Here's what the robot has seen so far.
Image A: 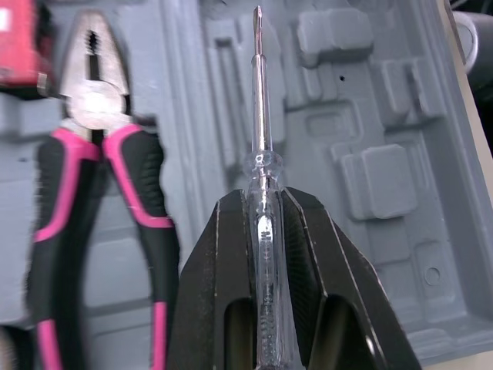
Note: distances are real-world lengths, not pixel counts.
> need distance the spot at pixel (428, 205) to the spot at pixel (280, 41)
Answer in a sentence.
The distance separating the spot at pixel (428, 205) and the spot at pixel (280, 41) is roughly 10.2 centimeters.
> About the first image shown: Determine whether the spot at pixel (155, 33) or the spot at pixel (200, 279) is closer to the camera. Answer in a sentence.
From the camera's viewpoint, the closer of the spot at pixel (155, 33) and the spot at pixel (200, 279) is the spot at pixel (200, 279).
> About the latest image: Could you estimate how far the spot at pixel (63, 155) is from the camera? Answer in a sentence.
Seen from the camera, the spot at pixel (63, 155) lies at a depth of 11.4 centimeters.
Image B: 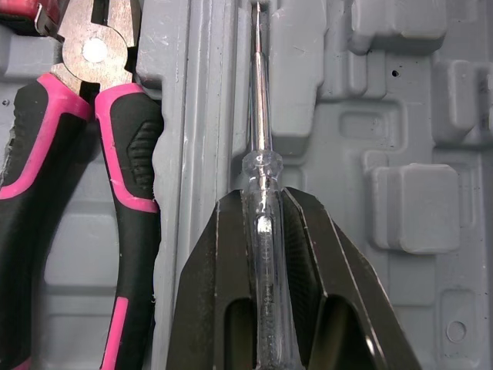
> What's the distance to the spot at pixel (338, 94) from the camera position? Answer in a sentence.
Measured from the camera, the spot at pixel (338, 94) is 11.4 centimeters away.
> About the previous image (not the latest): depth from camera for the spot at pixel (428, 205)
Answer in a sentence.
Seen from the camera, the spot at pixel (428, 205) lies at a depth of 13.7 centimeters.
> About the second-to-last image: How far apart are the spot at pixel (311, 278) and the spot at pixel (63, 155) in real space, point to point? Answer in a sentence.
distance from the spot at pixel (311, 278) to the spot at pixel (63, 155) is roughly 10.3 centimeters
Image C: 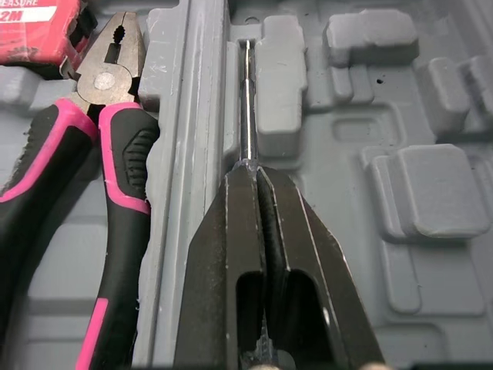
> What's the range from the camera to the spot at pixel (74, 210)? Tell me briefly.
The spot at pixel (74, 210) sits 10.9 centimeters from the camera.
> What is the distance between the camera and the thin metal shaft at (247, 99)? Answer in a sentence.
The range from the camera to the thin metal shaft at (247, 99) is 11.4 centimeters.
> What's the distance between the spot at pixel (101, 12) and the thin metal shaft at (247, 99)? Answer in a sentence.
The spot at pixel (101, 12) and the thin metal shaft at (247, 99) sit about 9.8 centimeters from each other.
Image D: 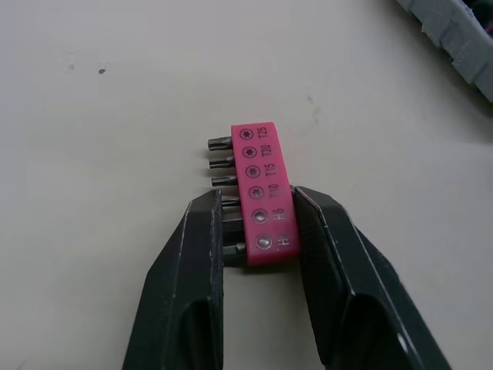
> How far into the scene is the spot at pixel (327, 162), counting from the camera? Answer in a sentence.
The spot at pixel (327, 162) appears at a camera distance of 10.3 centimeters.
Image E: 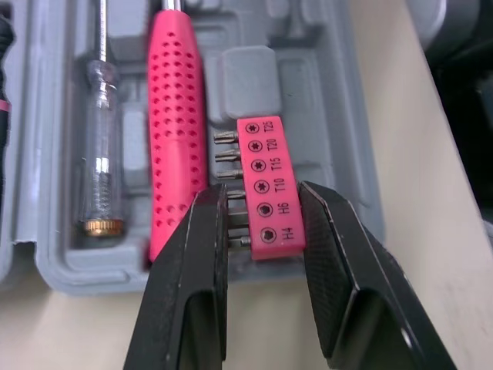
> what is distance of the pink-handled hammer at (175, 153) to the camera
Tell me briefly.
The depth of the pink-handled hammer at (175, 153) is 10.3 centimeters.
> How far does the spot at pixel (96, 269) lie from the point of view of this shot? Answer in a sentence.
From the viewpoint of this photo, the spot at pixel (96, 269) is 9.7 centimeters away.
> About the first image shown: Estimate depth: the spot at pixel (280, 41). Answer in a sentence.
The range from the camera to the spot at pixel (280, 41) is 14.1 centimeters.
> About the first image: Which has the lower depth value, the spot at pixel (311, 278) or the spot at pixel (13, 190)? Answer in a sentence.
The spot at pixel (311, 278) and the spot at pixel (13, 190) differ in depth, and the closer of them is the spot at pixel (311, 278).
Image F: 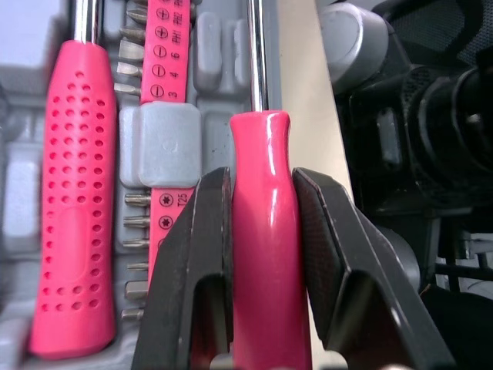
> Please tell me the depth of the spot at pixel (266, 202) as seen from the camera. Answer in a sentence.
The estimated depth of the spot at pixel (266, 202) from the camera is 8.0 centimeters.
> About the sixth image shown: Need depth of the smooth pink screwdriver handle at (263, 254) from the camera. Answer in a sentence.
The image puts the smooth pink screwdriver handle at (263, 254) at a depth of 7.7 centimeters.
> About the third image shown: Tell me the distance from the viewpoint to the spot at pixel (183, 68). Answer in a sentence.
From the lens, the spot at pixel (183, 68) is about 11.4 centimeters away.
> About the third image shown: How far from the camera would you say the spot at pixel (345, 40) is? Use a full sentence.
The camera's distance to the spot at pixel (345, 40) comes out to 11.9 centimeters.
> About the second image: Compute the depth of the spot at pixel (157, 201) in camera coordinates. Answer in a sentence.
Measured from the camera, the spot at pixel (157, 201) is 9.8 centimeters away.
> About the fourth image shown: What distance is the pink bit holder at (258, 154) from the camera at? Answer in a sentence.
The pink bit holder at (258, 154) has a depth from the camera of 10.1 centimeters.
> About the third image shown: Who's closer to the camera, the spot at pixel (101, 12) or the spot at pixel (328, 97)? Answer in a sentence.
Comparing how far the spot at pixel (101, 12) and the spot at pixel (328, 97) are from the camera, the nearer is the spot at pixel (328, 97).
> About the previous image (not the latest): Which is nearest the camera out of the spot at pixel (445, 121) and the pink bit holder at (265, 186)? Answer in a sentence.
The nearer to the camera, of the spot at pixel (445, 121) and the pink bit holder at (265, 186), is the pink bit holder at (265, 186).
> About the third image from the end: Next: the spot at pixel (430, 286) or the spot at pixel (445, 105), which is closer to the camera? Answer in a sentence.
Of the spot at pixel (430, 286) and the spot at pixel (445, 105), the one in front from the camera's view is the spot at pixel (430, 286).
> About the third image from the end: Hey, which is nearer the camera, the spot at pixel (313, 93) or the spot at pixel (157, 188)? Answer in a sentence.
The spot at pixel (313, 93) and the spot at pixel (157, 188) differ in depth, and the closer of them is the spot at pixel (157, 188).
